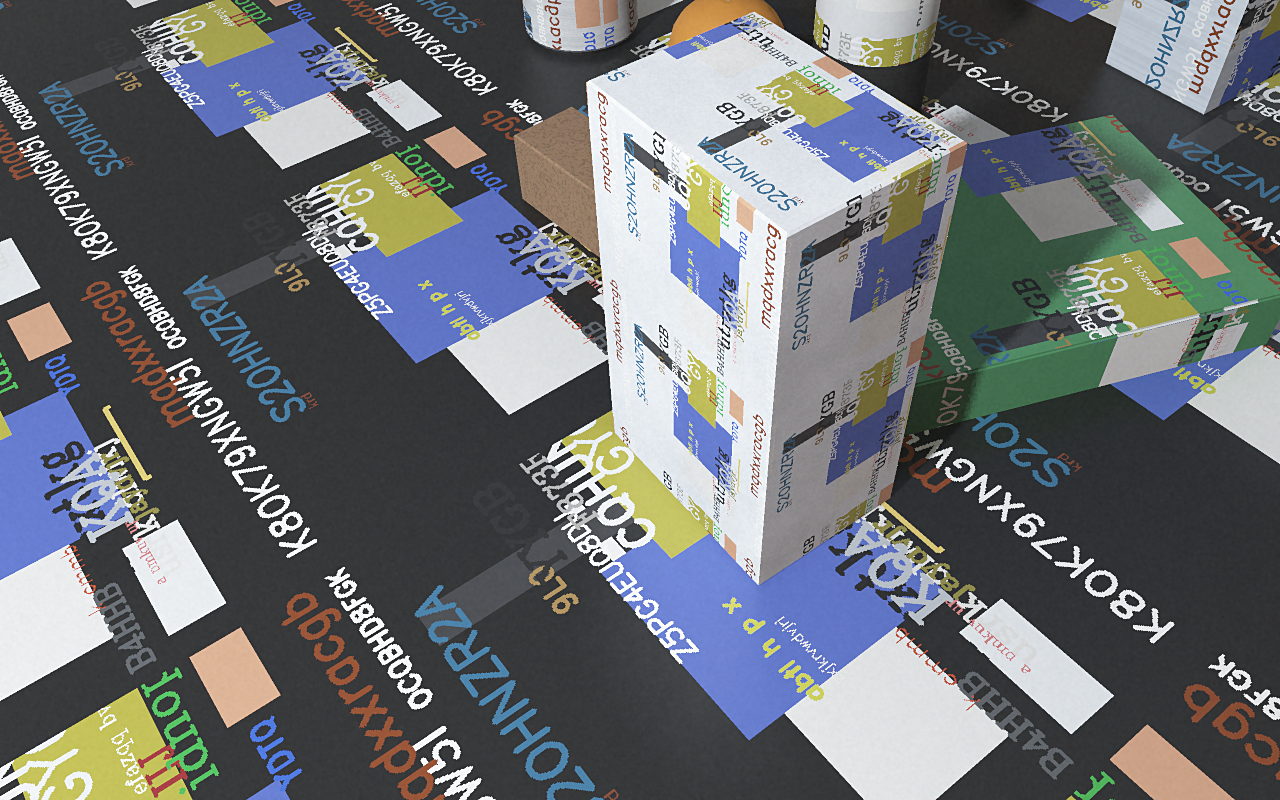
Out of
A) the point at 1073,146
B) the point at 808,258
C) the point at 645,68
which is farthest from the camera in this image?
the point at 1073,146

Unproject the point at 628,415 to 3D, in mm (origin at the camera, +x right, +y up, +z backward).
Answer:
(-4, -6, -423)

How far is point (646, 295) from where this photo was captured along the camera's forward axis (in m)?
0.360

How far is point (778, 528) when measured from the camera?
376mm

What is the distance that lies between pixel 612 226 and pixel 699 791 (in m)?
0.180

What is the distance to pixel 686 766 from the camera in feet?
1.154

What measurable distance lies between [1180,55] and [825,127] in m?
0.363

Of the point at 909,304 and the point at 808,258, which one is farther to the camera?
the point at 909,304

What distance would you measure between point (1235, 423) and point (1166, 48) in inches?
9.42

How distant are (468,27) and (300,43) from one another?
0.099 m

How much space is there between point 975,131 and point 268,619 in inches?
16.33

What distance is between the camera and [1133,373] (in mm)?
453

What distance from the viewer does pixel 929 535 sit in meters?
0.407

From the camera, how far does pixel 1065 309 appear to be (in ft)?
1.449

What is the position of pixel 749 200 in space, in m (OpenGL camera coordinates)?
(0.028, 0.051, -0.286)

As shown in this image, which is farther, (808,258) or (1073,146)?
(1073,146)

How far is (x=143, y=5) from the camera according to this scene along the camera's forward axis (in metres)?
0.694

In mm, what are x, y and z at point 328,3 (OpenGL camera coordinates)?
(-193, 245, -687)

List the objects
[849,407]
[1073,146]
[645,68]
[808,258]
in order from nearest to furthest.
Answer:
[808,258]
[645,68]
[849,407]
[1073,146]

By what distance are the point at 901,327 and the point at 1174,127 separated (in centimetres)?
32.2

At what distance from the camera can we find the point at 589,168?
501 millimetres

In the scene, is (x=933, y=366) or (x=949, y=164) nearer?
(x=949, y=164)

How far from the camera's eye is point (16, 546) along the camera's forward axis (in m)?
0.419
